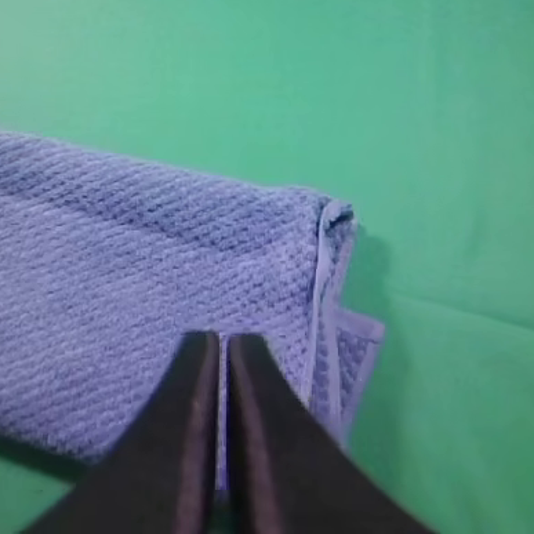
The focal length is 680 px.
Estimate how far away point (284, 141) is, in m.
0.49
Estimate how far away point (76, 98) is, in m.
0.53
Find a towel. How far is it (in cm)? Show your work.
Position in the image: (3, 282)
Endpoints: (38, 445), (97, 153)
Size in pixels = sqrt((97 - 38)^2 + (445 - 153)^2) = 298 px
Real size ≈ 18.9 cm
Distance from the camera = focal length * real size / size in pixels = 680 * 18.9 / 298 = 43.1 cm
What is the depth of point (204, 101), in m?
0.51
